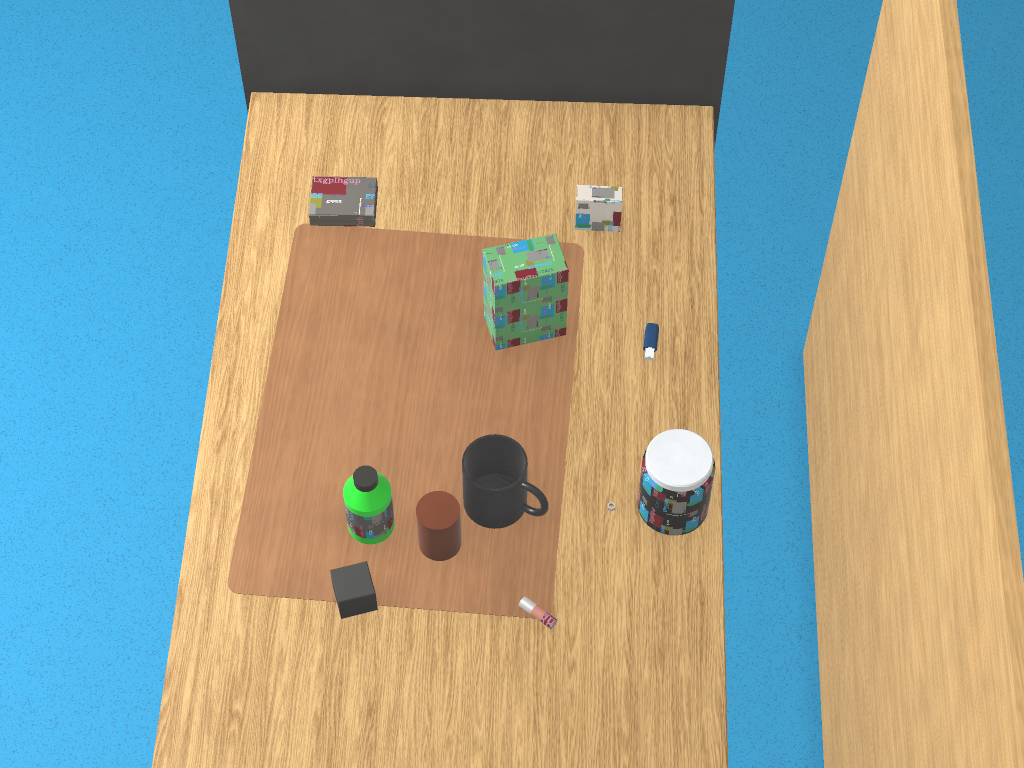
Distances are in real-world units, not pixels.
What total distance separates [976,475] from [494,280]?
2.410ft

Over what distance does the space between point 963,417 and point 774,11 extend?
6.346ft

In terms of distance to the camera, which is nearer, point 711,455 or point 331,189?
point 711,455

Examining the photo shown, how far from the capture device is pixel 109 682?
120.29 inches

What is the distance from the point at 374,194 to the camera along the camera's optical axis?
8.891 ft

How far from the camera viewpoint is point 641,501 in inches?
95.75

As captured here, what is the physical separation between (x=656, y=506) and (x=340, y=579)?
0.40 metres

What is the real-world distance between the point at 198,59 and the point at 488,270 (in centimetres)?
146.9

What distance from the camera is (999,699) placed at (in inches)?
73.06

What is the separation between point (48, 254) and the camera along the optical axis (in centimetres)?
350.9

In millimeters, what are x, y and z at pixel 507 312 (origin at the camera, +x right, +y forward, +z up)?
(-6, 2533, 93)

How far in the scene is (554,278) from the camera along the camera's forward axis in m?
2.50

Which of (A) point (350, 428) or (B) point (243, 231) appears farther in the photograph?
(B) point (243, 231)

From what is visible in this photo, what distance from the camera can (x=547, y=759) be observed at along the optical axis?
2288mm

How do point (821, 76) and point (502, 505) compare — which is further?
point (821, 76)

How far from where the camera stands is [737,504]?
10.599 feet

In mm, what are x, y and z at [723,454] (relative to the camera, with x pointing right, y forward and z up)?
(356, 3283, -119)
